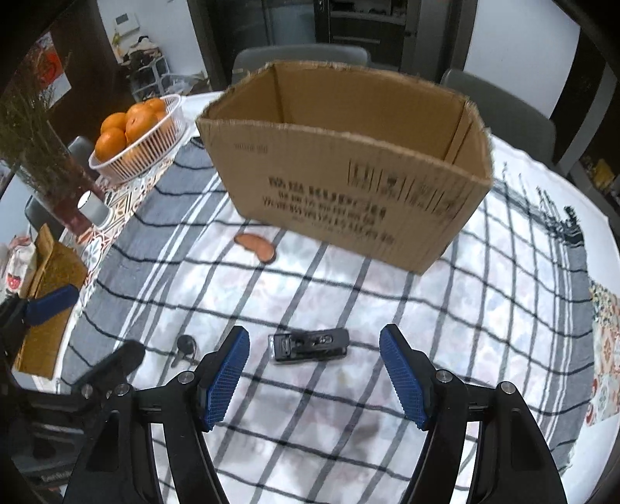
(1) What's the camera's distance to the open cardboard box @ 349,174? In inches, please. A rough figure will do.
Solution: Approximately 6 in.
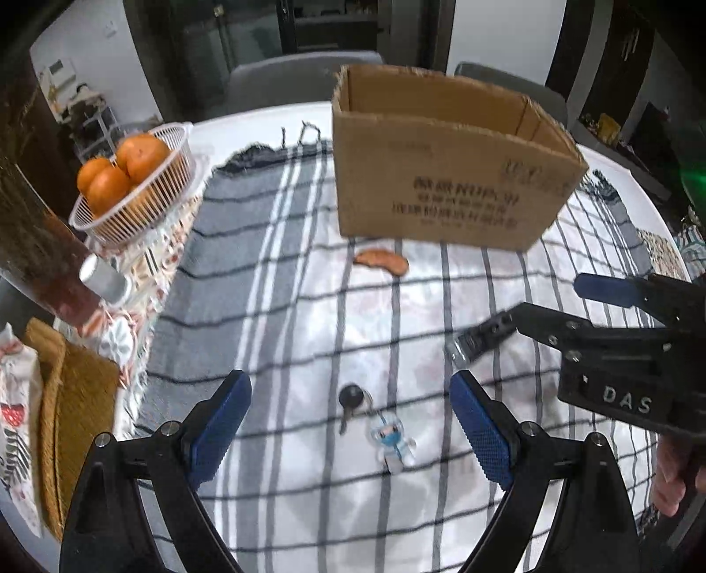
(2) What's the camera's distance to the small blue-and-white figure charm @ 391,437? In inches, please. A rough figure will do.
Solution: Approximately 7 in.
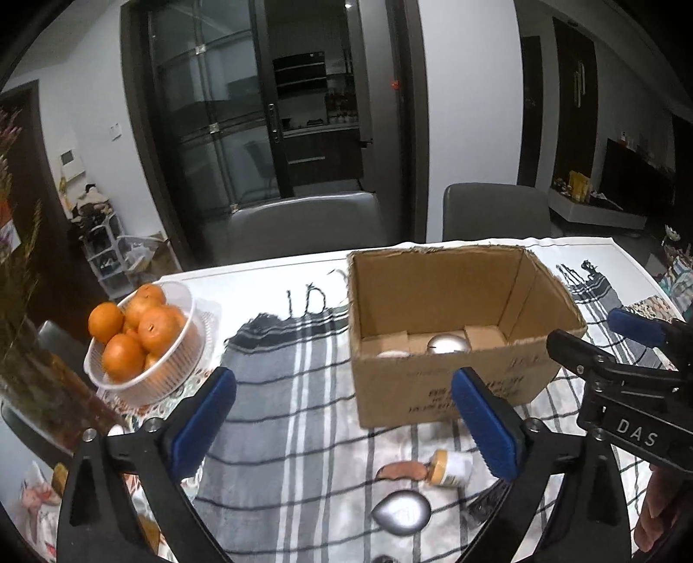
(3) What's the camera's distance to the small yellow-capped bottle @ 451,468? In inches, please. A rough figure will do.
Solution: Approximately 8 in.
